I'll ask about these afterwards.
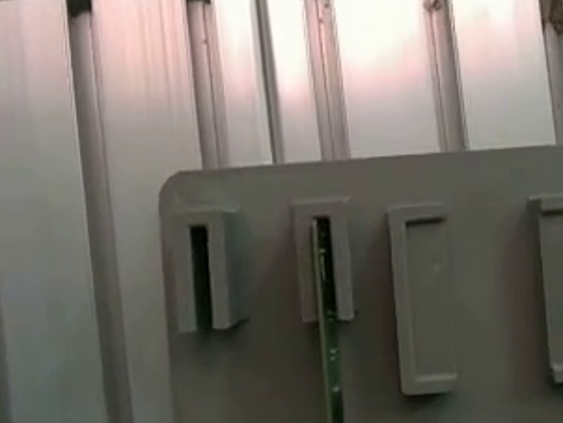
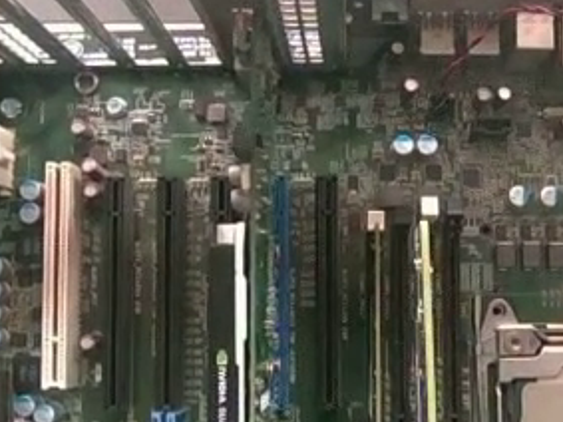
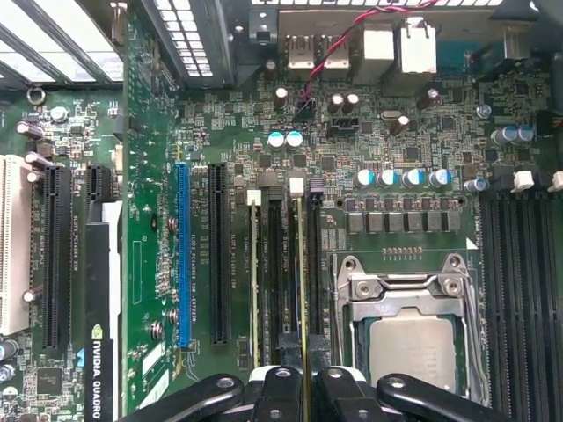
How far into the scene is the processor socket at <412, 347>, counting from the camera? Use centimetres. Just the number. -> 17.5
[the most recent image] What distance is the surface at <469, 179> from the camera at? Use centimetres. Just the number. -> 18.8
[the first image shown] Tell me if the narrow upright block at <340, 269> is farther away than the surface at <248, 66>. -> no
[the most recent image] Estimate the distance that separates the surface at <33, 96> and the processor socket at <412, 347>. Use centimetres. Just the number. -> 23.7
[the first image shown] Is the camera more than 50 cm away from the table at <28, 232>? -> no
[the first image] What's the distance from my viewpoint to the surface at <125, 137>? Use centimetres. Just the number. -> 25.3
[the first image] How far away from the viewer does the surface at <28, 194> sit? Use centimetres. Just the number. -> 25.4
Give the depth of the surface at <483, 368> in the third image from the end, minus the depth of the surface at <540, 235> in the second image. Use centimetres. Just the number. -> -7.5
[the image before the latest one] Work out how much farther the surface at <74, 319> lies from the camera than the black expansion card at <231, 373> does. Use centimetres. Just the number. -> 7.0
